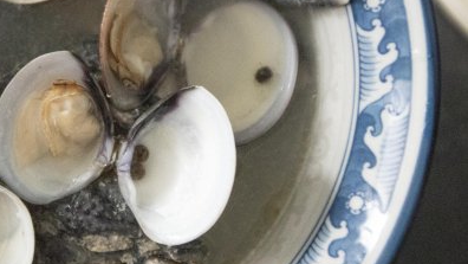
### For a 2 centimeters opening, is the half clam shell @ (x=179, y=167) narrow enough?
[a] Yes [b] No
[b] No

